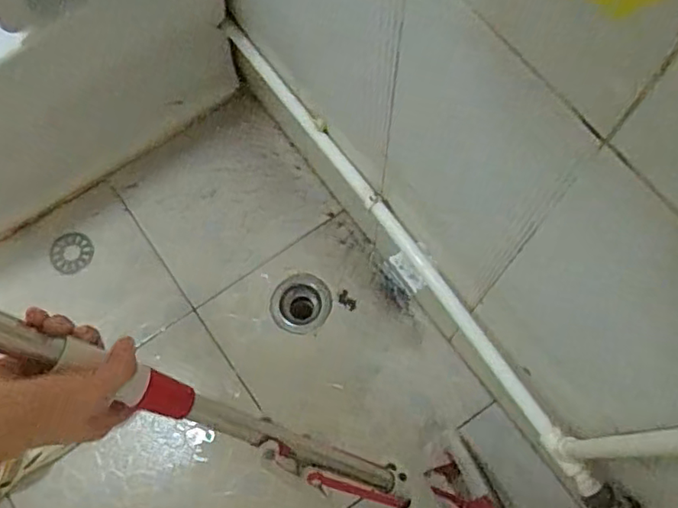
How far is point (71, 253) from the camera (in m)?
1.019
